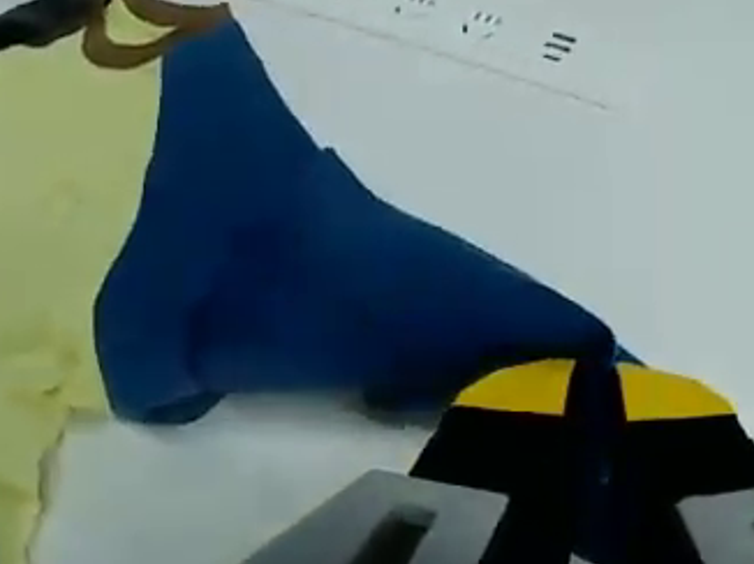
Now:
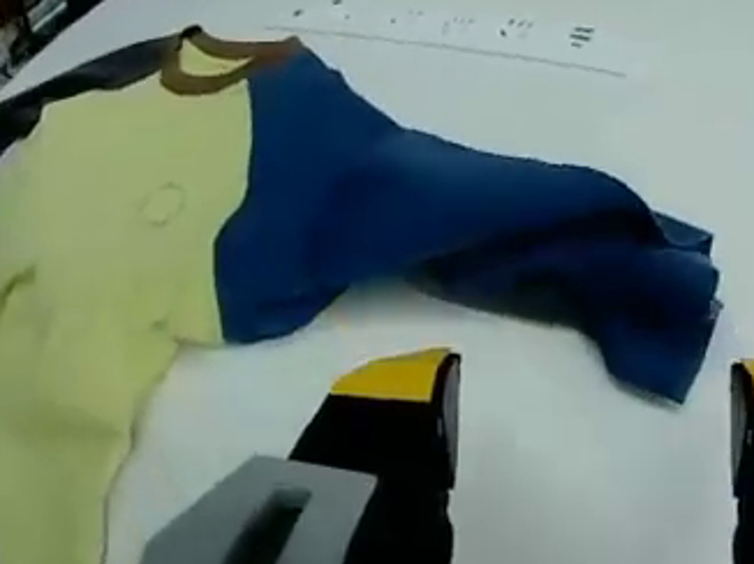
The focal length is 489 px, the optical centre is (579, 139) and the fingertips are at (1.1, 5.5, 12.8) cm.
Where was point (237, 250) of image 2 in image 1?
[123, 298]
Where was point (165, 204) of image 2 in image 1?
[63, 209]
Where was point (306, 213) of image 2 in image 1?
[196, 261]
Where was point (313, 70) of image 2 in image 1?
[235, 52]
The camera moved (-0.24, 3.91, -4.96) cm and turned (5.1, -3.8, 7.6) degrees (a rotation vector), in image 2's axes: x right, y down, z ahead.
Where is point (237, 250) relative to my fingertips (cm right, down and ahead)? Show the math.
In image 1: (123, 298)
Lens distortion: too large to triangulate
Depth ≈ 16.0 cm
Right of the camera ≈ -13.9 cm
Down from the camera ≈ 4.5 cm
Offset = (right, down, depth) - fingertips = (-13.9, 4.5, 16.0) - (1.1, 5.5, 12.8) = (-15.0, -1.0, 3.2) cm
Would closing now pinch that exact spot? no
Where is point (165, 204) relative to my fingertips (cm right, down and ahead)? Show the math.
In image 1: (63, 209)
Lens distortion: too large to triangulate
Depth ≈ 17.5 cm
Right of the camera ≈ -20.4 cm
Down from the camera ≈ 3.2 cm
Offset = (right, down, depth) - fingertips = (-20.4, 3.2, 17.5) - (1.1, 5.5, 12.8) = (-21.5, -2.3, 4.7) cm
Would closing now pinch that exact spot? no
